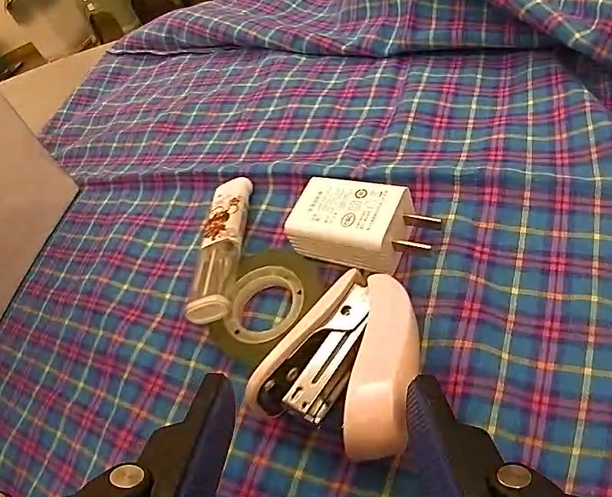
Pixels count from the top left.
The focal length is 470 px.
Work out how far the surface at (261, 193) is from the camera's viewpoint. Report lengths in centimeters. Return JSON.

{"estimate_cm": 22.8}

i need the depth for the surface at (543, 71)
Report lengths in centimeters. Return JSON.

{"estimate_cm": 20.9}

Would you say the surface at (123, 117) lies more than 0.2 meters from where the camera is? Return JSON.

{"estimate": true}

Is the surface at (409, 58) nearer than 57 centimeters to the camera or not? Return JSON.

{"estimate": true}

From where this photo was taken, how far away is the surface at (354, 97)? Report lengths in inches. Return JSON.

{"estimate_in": 9.9}

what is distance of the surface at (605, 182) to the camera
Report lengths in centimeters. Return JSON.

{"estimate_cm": 16.0}

